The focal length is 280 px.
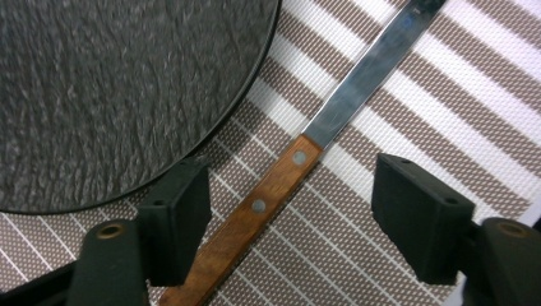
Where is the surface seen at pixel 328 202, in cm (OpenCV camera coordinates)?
(2.7, 2.3, 13.0)

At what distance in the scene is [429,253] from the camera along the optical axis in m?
0.07

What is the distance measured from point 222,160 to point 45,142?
85 mm

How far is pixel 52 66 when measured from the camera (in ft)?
0.46

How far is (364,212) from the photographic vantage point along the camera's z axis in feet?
0.42

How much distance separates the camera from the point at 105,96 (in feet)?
0.45

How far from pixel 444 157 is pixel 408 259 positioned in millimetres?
70

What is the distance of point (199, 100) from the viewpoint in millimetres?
127

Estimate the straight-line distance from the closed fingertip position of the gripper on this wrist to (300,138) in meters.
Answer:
0.02

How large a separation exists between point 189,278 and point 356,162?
93mm

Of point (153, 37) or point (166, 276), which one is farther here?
point (153, 37)

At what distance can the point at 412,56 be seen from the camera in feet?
0.43

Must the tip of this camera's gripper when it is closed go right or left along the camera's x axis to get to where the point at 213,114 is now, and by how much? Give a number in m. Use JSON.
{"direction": "left", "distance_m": 0.035}

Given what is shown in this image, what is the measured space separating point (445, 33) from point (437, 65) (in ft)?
0.05

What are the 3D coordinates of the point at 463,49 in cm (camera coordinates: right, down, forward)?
(9.1, -4.9, 13.0)

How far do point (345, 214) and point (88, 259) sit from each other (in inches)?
4.05

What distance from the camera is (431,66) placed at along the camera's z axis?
13.1cm

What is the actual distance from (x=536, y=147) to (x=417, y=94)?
2.21 inches

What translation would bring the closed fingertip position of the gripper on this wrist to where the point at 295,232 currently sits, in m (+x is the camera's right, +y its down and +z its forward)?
(0.002, 0.030, 0.016)

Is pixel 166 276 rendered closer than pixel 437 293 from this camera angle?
Yes

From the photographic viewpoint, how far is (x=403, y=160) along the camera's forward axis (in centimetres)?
9.0

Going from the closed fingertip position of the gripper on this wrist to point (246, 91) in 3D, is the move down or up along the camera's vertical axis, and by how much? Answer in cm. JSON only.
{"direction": "up", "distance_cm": 3.5}

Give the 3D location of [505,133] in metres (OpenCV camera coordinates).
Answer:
(0.107, -0.009, 0.125)

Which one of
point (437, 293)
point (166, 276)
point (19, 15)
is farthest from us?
point (19, 15)

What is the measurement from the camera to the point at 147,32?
140 mm

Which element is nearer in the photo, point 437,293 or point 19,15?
point 437,293

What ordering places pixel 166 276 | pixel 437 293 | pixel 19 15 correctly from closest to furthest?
1. pixel 166 276
2. pixel 437 293
3. pixel 19 15
